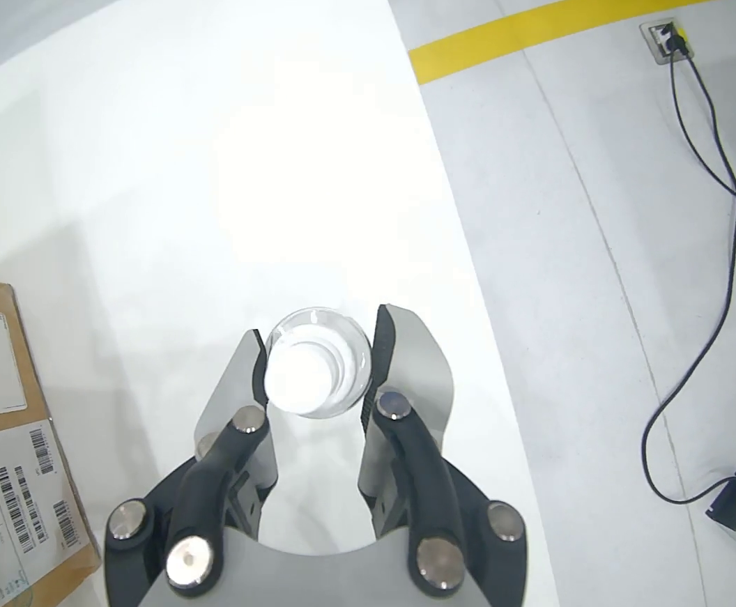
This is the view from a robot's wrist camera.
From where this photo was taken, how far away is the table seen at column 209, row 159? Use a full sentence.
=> Relative to the camera, the table seen at column 209, row 159 sits at a depth of 9.2 inches.
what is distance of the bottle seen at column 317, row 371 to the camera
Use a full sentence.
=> From where the picture was taken, the bottle seen at column 317, row 371 is about 3.4 inches away.
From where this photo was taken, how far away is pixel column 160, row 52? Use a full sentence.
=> The camera is separated from pixel column 160, row 52 by 9.3 inches.
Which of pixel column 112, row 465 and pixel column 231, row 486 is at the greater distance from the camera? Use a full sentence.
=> Of pixel column 112, row 465 and pixel column 231, row 486, the more distant from the viewpoint is pixel column 112, row 465.
